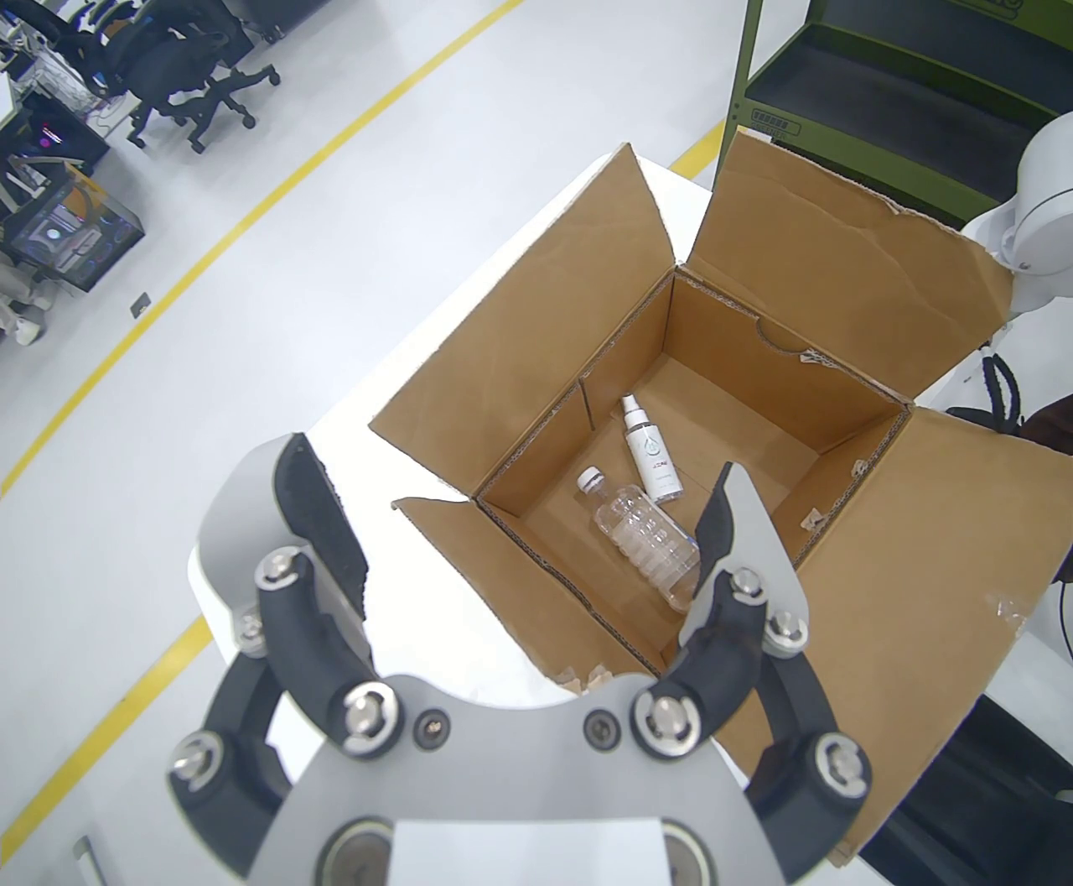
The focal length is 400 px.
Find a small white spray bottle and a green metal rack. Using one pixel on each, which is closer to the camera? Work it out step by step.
Small white spray bottle: at (650, 452), depth: about 46.0 cm
Green metal rack: at (889, 102), depth: about 76.2 cm
Comparison: 46.0 < 76.2
Closer: small white spray bottle
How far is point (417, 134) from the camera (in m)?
1.756
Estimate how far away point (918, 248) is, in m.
0.256
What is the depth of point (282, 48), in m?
2.312
